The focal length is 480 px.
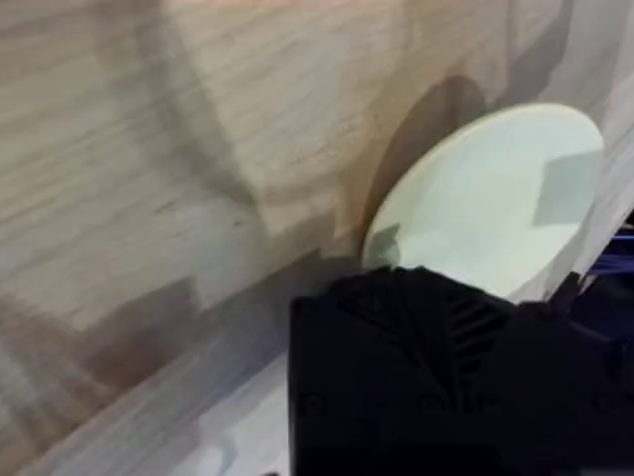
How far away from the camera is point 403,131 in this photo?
0.189 meters

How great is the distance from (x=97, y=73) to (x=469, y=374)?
123 millimetres

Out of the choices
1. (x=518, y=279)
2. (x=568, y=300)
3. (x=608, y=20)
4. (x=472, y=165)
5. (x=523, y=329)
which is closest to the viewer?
(x=523, y=329)

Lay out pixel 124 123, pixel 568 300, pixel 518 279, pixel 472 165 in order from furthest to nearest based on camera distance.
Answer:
pixel 568 300
pixel 518 279
pixel 472 165
pixel 124 123

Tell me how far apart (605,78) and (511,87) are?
7.26 inches

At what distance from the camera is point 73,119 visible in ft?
0.301

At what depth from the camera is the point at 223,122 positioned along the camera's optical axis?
0.395ft

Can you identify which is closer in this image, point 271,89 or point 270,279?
point 271,89

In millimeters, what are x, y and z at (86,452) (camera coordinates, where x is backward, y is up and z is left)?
(-125, -58, 62)

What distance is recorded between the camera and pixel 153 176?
0.362 feet

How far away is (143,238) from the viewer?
4.50 inches

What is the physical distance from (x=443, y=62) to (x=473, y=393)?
12.5cm

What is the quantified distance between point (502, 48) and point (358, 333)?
0.157 metres

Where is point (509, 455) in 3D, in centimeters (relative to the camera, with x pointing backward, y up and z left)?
(-10.5, -4.6, -4.0)

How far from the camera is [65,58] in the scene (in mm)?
87

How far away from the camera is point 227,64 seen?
0.378 feet

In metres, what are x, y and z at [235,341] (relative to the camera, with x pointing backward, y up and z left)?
(-0.157, -0.034, 0.027)

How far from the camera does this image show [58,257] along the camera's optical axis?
0.326 ft

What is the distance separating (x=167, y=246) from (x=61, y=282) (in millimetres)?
27

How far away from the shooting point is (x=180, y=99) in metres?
0.109

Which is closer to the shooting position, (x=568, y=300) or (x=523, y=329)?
(x=523, y=329)

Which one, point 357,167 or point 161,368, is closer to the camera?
point 161,368
